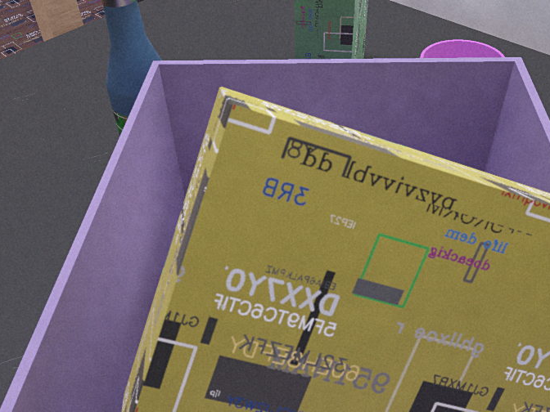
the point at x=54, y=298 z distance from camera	0.309 m
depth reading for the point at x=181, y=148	0.548 m
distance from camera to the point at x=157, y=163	0.490 m
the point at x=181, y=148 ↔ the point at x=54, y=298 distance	0.264 m
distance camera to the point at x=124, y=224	0.411 m
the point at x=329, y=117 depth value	0.512 m
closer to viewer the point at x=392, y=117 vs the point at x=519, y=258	the point at x=519, y=258
